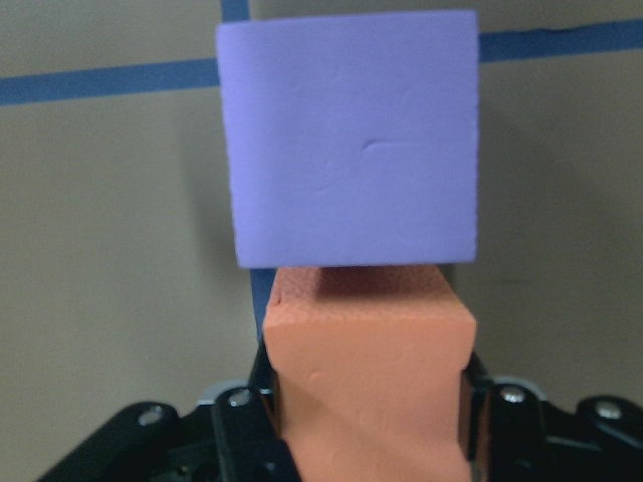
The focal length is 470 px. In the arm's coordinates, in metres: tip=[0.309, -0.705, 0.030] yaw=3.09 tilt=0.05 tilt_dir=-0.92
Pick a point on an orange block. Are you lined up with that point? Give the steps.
Orange block: pixel (367, 373)
Spot straight below the gripper: (363, 353)
Gap right in the picture: about 0.001 m
Gap up in the picture: about 0.006 m (as if seen from straight overhead; perspective puts the point's pixel below the landing spot)
Picture right, in the arm's axes = (cos(yaw), sin(yaw)) = (cos(3.09), sin(3.09)) = (-0.999, 0.052)
Picture up, in the arm's axes = (-sin(yaw), cos(yaw)) = (-0.052, -0.999)
Move = gap right * picture right + gap up * picture up = 0.001 * (-0.999, 0.052) + 0.006 * (-0.052, -0.999) = (-0.001, -0.006) m
New position = tip + move = (0.309, -0.705) + (-0.001, -0.006) = (0.308, -0.711) m
Length of the move = sqrt((-0.001)^2 + (-0.006)^2) = 0.006 m
Lined up (within 0.02 m)? 0.006 < 0.02, so yes
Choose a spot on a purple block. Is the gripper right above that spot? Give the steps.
Purple block: pixel (352, 136)
Spot straight below the gripper: (363, 353)
Gap right in the picture: about -0.003 m
Gap up in the picture: about 0.070 m
Picture right, in the arm's axes = (cos(yaw), sin(yaw)) = (cos(3.09), sin(3.09)) = (-0.999, 0.052)
Picture up, in the arm's axes = (-sin(yaw), cos(yaw)) = (-0.052, -0.999)
Move = gap right * picture right + gap up * picture up = -0.003 * (-0.999, 0.052) + 0.070 * (-0.052, -0.999) = (-0.001, -0.070) m
New position = tip + move = (0.309, -0.705) + (-0.001, -0.070) = (0.308, -0.775) m
Length of the move = sqrt((-0.001)^2 + (-0.070)^2) = 0.070 m
Lined up (within 0.02 m)? 0.070 >= 0.02, so no
